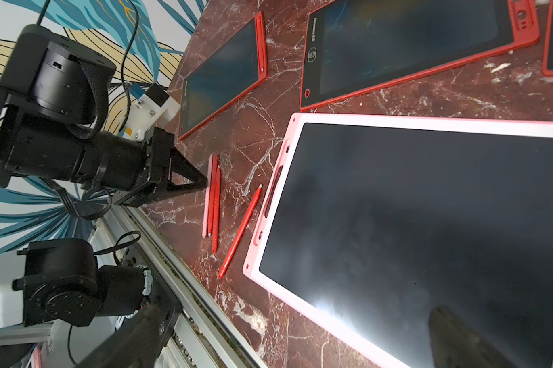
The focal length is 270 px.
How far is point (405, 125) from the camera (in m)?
0.25
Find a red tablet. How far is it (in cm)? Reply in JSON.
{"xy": [448, 11], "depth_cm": 25.6}
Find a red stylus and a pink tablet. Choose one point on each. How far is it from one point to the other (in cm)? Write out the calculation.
Red stylus: pixel (254, 202), depth ~ 33.6 cm
Pink tablet: pixel (493, 219), depth ~ 18.8 cm
Offset across the image ~ 18.6 cm
Depth offset = 33.6 - 18.8 = 14.8 cm
Total distance = sqrt(offset across the image**2 + depth offset**2) = sqrt(18.6**2 + 14.8**2) = 23.8 cm
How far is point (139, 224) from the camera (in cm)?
51.7
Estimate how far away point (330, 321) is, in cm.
23.6
